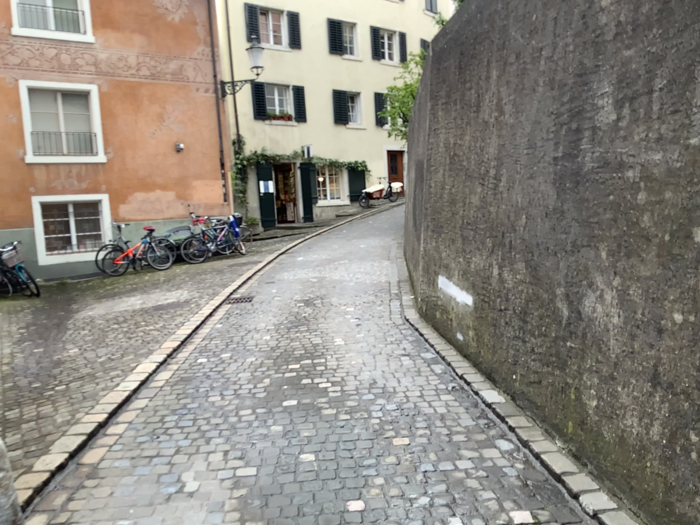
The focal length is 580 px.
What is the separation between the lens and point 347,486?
9.10 ft

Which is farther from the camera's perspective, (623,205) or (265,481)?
(265,481)

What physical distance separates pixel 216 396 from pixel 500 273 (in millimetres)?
2135

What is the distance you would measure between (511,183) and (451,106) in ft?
5.11

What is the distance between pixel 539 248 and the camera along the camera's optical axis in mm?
3258

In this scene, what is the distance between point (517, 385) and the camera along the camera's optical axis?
3531mm

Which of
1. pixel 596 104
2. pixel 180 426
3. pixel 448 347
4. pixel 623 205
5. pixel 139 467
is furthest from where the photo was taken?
pixel 448 347

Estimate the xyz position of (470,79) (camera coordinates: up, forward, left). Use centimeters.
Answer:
(142, 448, -98)

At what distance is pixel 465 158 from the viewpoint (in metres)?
4.54

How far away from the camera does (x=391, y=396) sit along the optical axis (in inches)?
154

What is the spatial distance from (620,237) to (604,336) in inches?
17.9

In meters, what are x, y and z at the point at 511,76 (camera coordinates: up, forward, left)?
(1.19, 3.70, -1.07)

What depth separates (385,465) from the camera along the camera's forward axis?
298 cm

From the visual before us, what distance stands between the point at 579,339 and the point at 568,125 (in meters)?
1.09

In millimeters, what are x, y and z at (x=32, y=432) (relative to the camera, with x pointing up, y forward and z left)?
(-1030, 3514, 1894)

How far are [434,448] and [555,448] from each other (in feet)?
2.03

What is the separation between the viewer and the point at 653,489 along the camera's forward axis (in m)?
2.27

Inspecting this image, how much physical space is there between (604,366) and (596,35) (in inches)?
61.4

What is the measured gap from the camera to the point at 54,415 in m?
3.76

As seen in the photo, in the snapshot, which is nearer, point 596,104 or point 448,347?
point 596,104

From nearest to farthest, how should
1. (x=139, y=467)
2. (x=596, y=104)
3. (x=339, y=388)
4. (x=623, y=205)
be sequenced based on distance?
1. (x=623, y=205)
2. (x=596, y=104)
3. (x=139, y=467)
4. (x=339, y=388)

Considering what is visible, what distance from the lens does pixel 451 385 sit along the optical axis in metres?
4.05

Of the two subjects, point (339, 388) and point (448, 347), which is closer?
point (339, 388)
